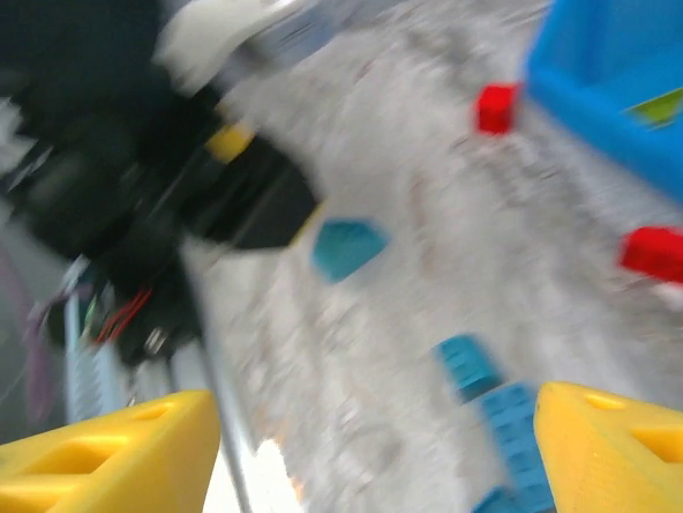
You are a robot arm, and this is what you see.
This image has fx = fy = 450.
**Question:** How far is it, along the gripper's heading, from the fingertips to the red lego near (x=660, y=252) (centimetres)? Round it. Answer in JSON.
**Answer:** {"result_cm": 18}

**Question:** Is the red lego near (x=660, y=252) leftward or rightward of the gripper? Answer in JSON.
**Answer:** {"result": "right"}

